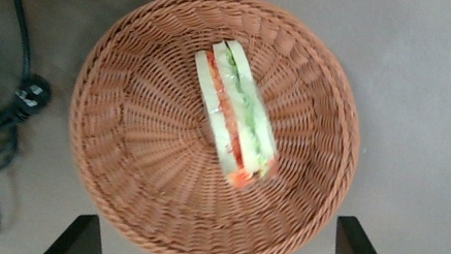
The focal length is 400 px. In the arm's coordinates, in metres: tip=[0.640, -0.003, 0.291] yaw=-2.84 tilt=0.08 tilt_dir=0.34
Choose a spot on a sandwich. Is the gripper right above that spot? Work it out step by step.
Sandwich: at (236, 113)
Where the gripper would land: (254, 115)
Gap right in the picture ≈ -0.016 m
Gap up in the picture ≈ 0.002 m
Picture right, in the arm's axes = (cos(yaw), sin(yaw)) = (cos(-2.84), sin(-2.84)) = (-0.955, -0.297)
Picture up, in the arm's axes = (-sin(yaw), cos(yaw)) = (0.297, -0.955)
Move = gap right × picture right + gap up × picture up = -0.016 × (-0.955, -0.297) + 0.002 × (0.297, -0.955) = (0.016, 0.003) m
Goal = tip + move = (0.640, -0.003) + (0.016, 0.003) = (0.656, 0.000) m
Length of the move = √(0.016² + 0.003²) = 0.016 m
Lined up (within 0.02 m)? 0.016 < 0.02, so yes
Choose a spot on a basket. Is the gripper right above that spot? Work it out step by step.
Basket: at (147, 182)
Where the gripper would land: (254, 115)
Gap right in the picture ≈ -0.133 m
Gap up in the picture ≈ -0.101 m
Picture right, in the arm's axes = (cos(yaw), sin(yaw)) = (cos(-2.84), sin(-2.84)) = (-0.955, -0.297)
Picture up, in the arm's axes = (-sin(yaw), cos(yaw)) = (0.297, -0.955)
Move = gap right × picture right + gap up × picture up = -0.133 × (-0.955, -0.297) + (-0.101) × (0.297, -0.955) = (0.097, 0.136) m
Goal = tip + move = (0.640, -0.003) + (0.097, 0.136) = (0.737, 0.133) m
Length of the move = √(0.097² + 0.136²) = 0.167 m
Lined up (within 0.02 m)? 0.167 ≥ 0.02, so no
